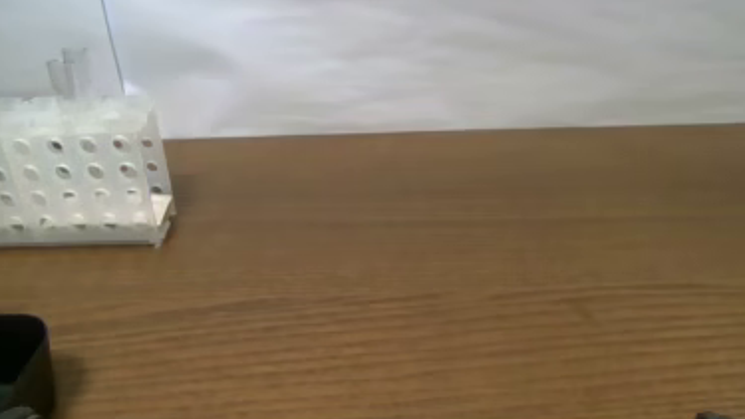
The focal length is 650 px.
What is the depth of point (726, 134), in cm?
60.3
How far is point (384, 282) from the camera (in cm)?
41.8
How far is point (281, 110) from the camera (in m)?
0.610
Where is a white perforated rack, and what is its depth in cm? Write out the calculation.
Position in the image: (14, 173)
Opposite edges: (18, 100), (21, 245)
Apparent span = sqrt((21 - 18)**2 + (245 - 100)**2) = 145 px
Real span ~ 10.2 cm
Distance from the camera = focal length * real span / apparent span = 650 * 10.2 / 145 = 45.7 cm
